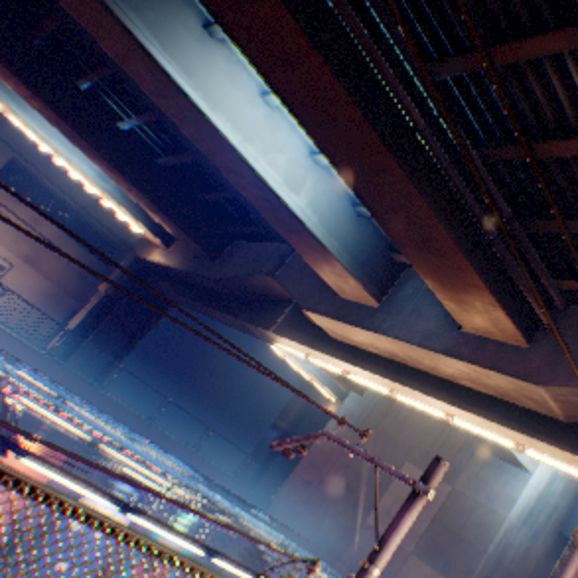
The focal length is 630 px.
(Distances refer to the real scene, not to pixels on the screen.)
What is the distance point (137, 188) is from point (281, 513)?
52.2ft

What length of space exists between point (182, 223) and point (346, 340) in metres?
9.71

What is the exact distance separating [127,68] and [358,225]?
249 inches

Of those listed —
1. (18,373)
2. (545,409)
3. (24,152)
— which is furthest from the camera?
(24,152)

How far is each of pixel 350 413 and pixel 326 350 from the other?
474 inches

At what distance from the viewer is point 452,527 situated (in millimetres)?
22891

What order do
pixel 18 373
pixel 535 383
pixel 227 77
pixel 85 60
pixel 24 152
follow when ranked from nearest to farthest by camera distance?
pixel 535 383, pixel 227 77, pixel 18 373, pixel 85 60, pixel 24 152

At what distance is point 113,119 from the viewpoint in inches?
977

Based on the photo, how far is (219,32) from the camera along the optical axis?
13992 mm

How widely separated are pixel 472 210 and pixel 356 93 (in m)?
2.91

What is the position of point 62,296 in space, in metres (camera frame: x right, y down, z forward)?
(-14.19, 0.79, 45.86)

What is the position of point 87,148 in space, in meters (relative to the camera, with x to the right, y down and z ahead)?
(-6.83, -4.91, 25.35)

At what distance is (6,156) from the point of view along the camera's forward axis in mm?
43506

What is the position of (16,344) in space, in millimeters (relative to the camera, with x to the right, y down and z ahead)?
(-9267, 2123, 25035)

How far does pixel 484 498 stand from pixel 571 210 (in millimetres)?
15348

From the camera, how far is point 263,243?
25.5 m

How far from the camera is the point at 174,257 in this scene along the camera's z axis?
101 ft

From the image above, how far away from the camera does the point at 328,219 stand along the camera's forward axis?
16.4 m

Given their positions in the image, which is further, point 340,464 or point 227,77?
point 340,464

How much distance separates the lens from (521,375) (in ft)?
40.4

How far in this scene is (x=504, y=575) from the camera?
2194 cm

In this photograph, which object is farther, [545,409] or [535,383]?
[545,409]

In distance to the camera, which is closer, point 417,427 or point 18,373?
point 18,373
